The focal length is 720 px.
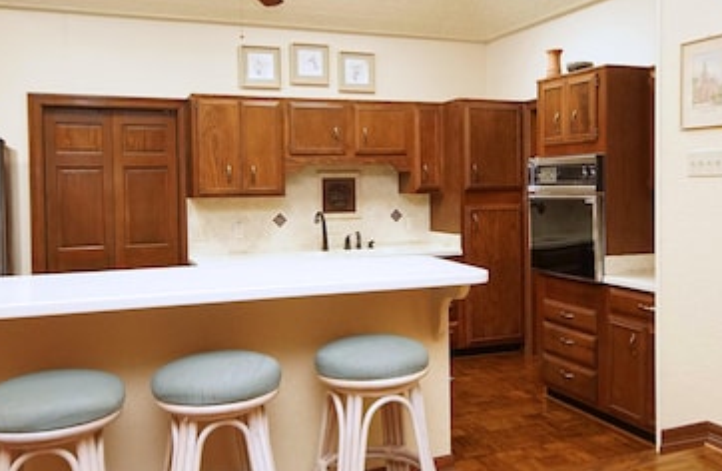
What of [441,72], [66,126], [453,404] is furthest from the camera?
[441,72]

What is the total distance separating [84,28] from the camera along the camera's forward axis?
5.08 metres

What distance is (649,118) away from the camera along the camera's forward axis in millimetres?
3960

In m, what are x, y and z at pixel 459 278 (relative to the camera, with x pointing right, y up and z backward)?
(0.35, -0.15, -2.48)

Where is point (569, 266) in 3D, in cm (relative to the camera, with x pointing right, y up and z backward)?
(122, -18, -410)

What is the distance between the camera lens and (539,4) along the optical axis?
202 inches

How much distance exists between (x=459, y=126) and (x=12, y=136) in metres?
3.09

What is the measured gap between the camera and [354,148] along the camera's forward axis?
5.44 metres

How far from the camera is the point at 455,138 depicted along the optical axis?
548 cm

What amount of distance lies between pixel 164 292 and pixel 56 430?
45 cm

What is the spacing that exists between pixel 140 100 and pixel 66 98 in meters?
0.47

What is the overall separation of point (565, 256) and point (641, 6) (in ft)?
5.34

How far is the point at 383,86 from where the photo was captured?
19.2ft

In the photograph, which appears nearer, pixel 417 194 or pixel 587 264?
pixel 587 264

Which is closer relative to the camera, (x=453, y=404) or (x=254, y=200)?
(x=453, y=404)

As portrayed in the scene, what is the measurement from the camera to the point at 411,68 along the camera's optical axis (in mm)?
5941

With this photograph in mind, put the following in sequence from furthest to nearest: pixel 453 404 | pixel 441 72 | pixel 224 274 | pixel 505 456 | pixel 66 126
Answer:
pixel 441 72 → pixel 66 126 → pixel 453 404 → pixel 505 456 → pixel 224 274

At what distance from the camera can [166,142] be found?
5.35m

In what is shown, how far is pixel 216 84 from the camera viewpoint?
5415 millimetres

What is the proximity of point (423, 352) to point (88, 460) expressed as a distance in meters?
1.05

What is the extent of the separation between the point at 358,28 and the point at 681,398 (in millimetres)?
3747

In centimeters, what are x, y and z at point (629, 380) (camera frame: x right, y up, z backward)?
(140, -75, -365)

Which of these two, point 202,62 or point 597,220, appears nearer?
point 597,220
